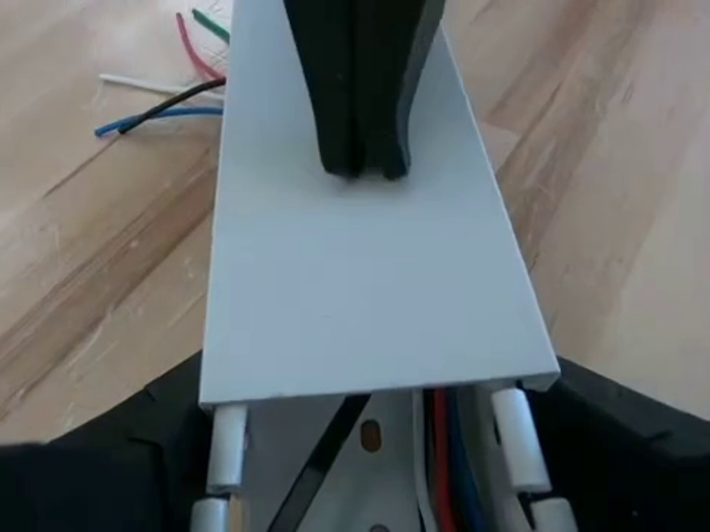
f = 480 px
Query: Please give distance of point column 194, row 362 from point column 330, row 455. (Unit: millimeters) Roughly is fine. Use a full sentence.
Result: The segment joining point column 194, row 362 and point column 330, row 455 has a length of 38 millimetres.
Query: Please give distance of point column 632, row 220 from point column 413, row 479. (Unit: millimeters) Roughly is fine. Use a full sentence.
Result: The segment joining point column 632, row 220 and point column 413, row 479 has a length of 85 millimetres.
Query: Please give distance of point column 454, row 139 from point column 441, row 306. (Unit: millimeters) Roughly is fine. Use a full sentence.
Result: The segment joining point column 454, row 139 and point column 441, row 306 has a length of 36 millimetres.
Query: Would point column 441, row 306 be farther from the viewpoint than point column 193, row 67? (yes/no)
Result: no
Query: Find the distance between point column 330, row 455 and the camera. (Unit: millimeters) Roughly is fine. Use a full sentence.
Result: From the viewpoint of this photo, point column 330, row 455 is 102 millimetres away.
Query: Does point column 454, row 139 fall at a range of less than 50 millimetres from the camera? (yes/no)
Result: no
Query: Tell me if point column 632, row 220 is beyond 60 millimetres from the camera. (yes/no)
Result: yes
